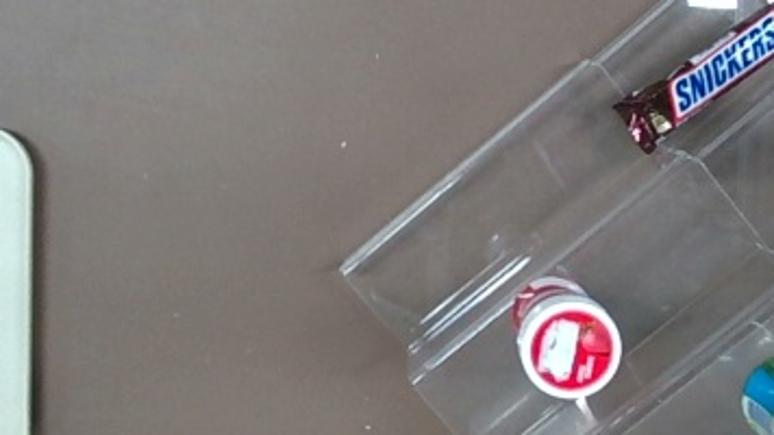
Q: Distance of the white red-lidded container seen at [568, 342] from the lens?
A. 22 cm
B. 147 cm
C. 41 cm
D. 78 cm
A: C. 41 cm
